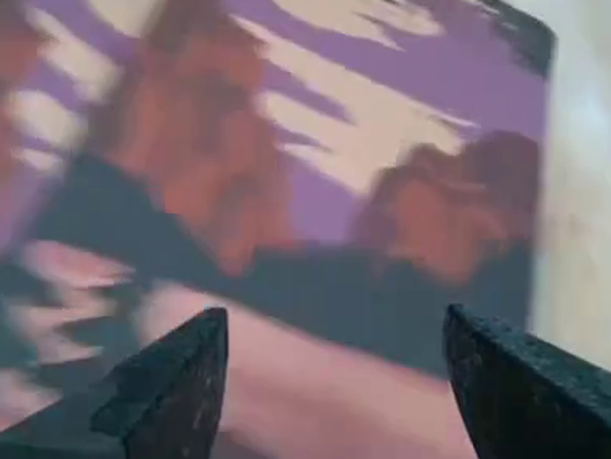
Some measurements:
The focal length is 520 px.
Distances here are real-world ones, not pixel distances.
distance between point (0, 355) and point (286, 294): 8.1 cm
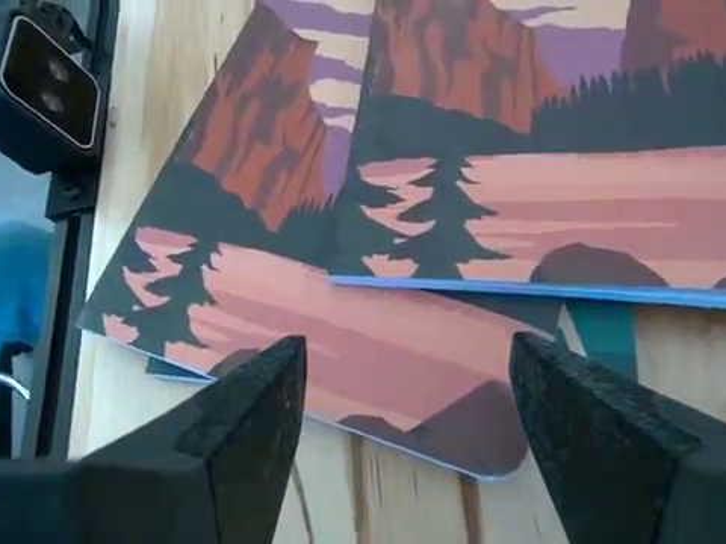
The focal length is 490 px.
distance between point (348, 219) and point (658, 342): 10.4 cm
